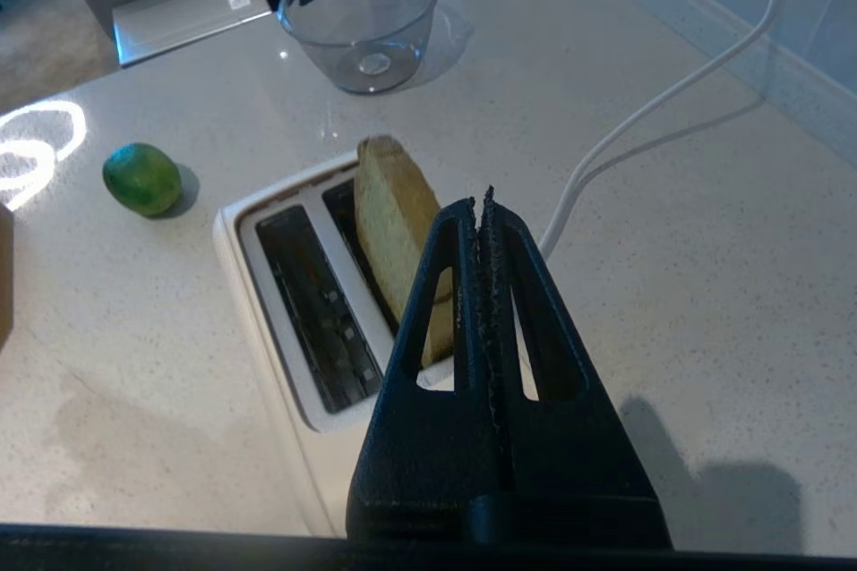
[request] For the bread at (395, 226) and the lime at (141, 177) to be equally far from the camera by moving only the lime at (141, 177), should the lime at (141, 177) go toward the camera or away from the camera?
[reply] toward the camera
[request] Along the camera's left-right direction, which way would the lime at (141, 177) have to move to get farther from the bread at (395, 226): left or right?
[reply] left
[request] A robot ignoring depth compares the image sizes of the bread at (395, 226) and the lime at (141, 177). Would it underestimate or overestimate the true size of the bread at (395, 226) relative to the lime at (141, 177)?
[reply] overestimate
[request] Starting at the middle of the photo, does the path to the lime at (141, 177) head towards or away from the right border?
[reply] away from
